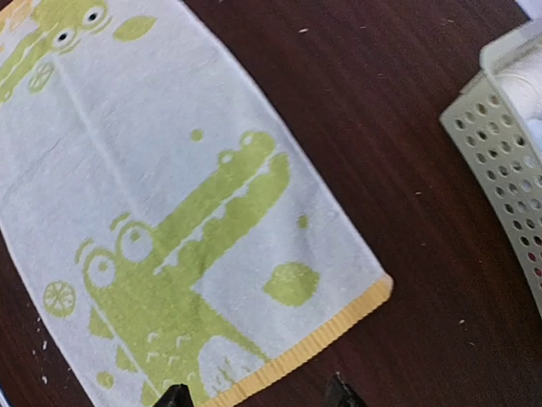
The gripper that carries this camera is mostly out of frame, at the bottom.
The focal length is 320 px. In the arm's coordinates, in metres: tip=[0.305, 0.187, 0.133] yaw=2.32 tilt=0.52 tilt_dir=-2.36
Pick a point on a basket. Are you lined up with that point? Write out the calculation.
Basket: at (507, 161)
Where the gripper would land: (262, 328)
Error right in the picture ≈ 0.167 m
Error up in the picture ≈ 0.104 m
Picture right, in the arm's axes = (cos(yaw), sin(yaw)) = (cos(2.32), sin(2.32)) = (-0.681, 0.732)
Picture up, in the arm's axes = (-sin(yaw), cos(yaw)) = (-0.732, -0.681)
Move = error right · picture right + error up · picture up = 0.167 · (-0.681, 0.732) + 0.104 · (-0.732, -0.681) = (-0.190, 0.051) m
New position = tip + move = (0.305, 0.187) + (-0.190, 0.051) = (0.115, 0.238) m
Distance to move = √((-0.190)² + 0.051²) = 0.197 m
Lined up (within 0.02 m)? 0.197 ≥ 0.02, so no
